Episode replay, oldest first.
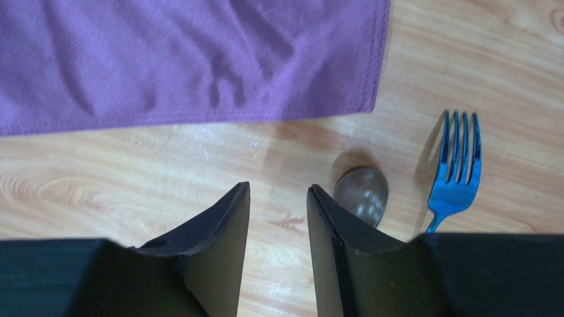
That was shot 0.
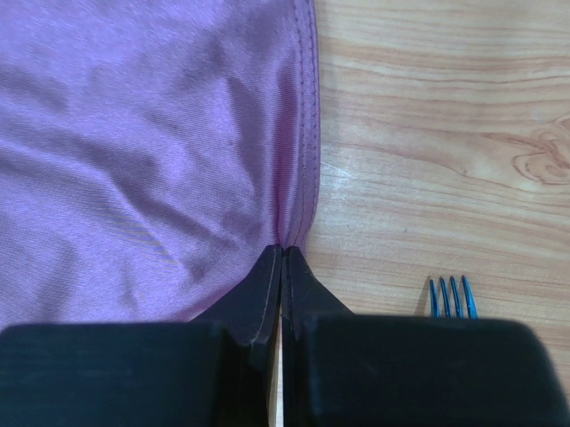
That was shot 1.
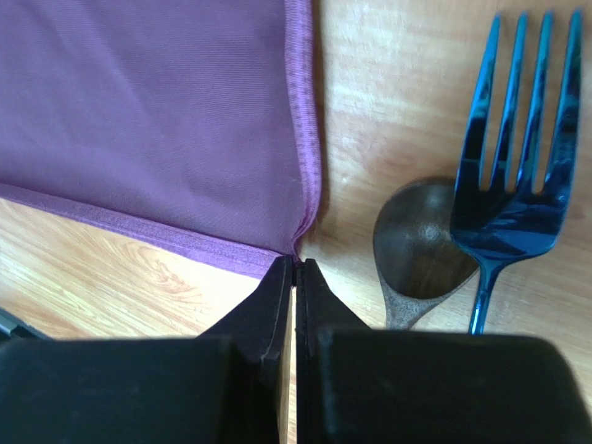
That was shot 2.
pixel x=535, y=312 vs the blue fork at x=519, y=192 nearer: the blue fork at x=519, y=192
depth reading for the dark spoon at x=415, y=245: 0.118 meters
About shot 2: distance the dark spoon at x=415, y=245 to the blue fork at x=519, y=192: 0.033 meters
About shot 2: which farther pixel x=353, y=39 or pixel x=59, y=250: pixel x=59, y=250
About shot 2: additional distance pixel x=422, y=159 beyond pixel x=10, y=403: 0.086 meters
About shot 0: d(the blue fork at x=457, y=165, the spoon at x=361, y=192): 0.055 meters
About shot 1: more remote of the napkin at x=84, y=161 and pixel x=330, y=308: the napkin at x=84, y=161
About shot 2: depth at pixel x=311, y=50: 0.114 meters
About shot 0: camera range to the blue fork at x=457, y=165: 0.158 meters
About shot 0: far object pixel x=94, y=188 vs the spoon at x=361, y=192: pixel x=94, y=188
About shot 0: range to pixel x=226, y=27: 0.148 meters
